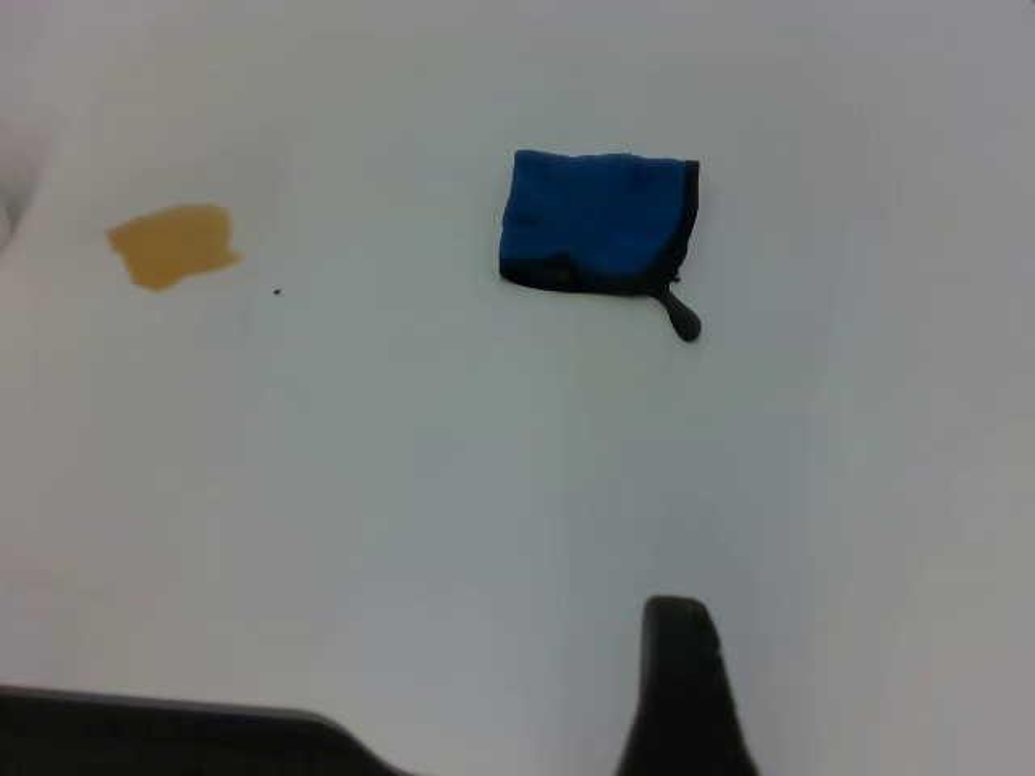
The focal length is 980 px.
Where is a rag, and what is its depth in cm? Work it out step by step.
Position in the image: (599, 222)
Endpoints: (502, 231), (685, 250)
Span in the image = √((685 - 502)² + (250 - 231)²) = 184 px
Physical span ≈ 11.2 cm
Distance = focal length × physical span / span in the image = 980 × 11.2 / 184 = 59.7 cm
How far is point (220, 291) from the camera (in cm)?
59.5
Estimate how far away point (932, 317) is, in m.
0.582
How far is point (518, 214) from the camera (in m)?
0.614
